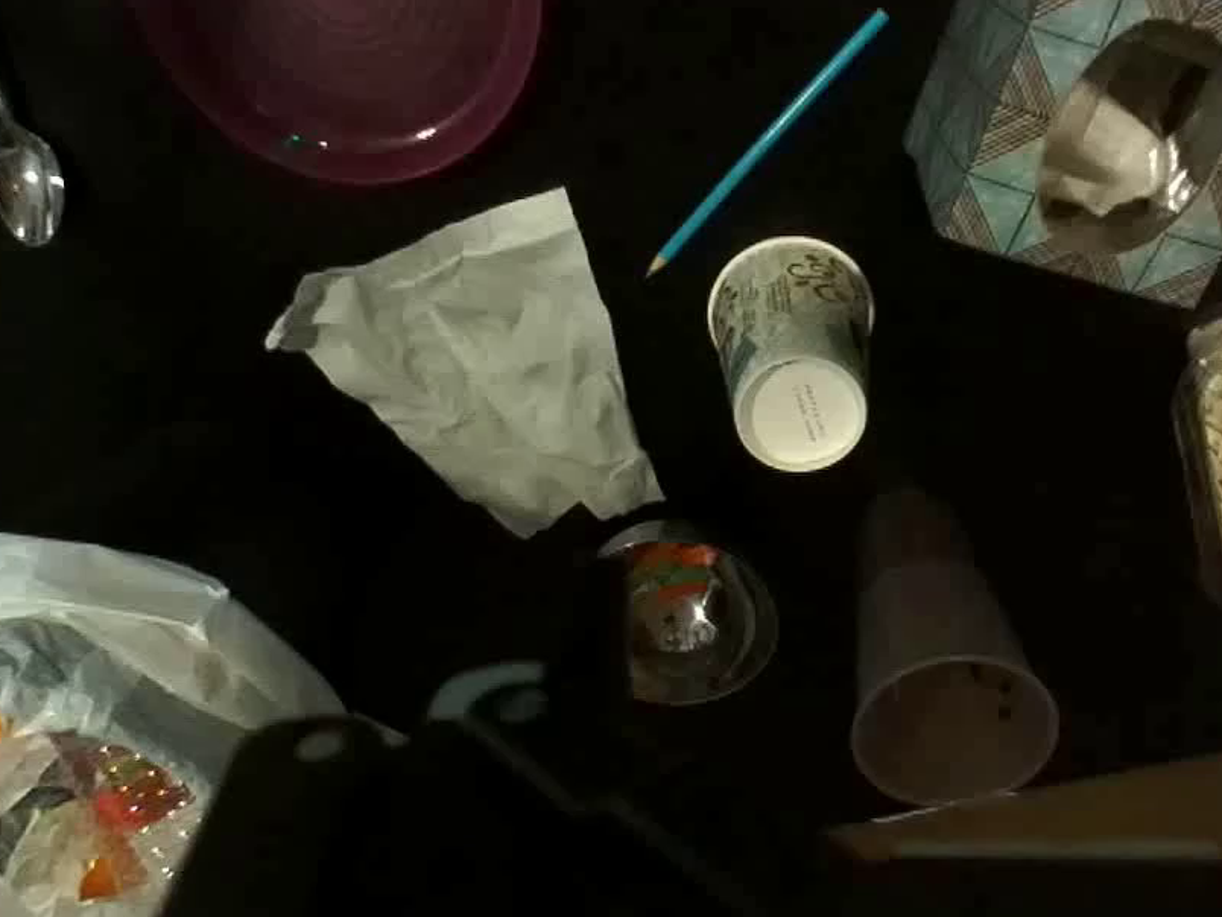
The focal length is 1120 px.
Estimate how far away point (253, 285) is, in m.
0.601
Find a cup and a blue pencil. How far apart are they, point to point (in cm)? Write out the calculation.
Cup: at (791, 301), depth ~ 53.1 cm
Blue pencil: at (871, 28), depth ~ 52.0 cm
Difference in the image plane ~ 13.1 cm
Depth difference = 53.1 - 52.0 = 1.1 cm
Straight-line distance = sqrt(difference in the image plane**2 + depth difference**2) = sqrt(13.1**2 + 1.1**2) = 13.1 cm
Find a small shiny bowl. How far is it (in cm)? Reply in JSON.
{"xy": [702, 621], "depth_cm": 67.1}
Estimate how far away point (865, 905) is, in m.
0.080
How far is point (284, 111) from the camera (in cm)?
54.6
